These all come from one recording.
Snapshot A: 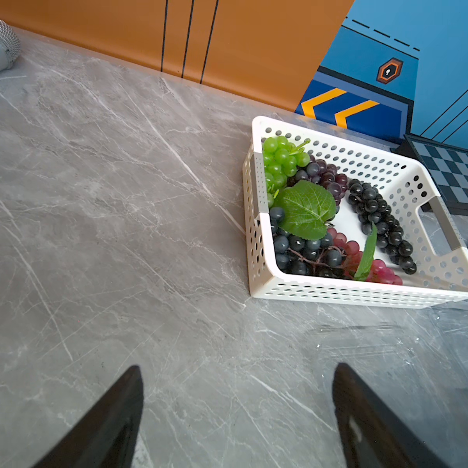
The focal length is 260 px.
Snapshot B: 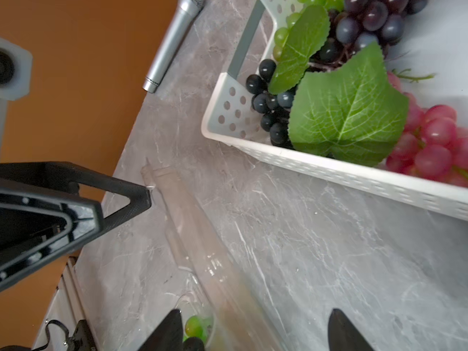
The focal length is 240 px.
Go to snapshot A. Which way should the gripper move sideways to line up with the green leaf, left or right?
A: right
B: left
A
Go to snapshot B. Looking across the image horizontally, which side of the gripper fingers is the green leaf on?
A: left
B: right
B
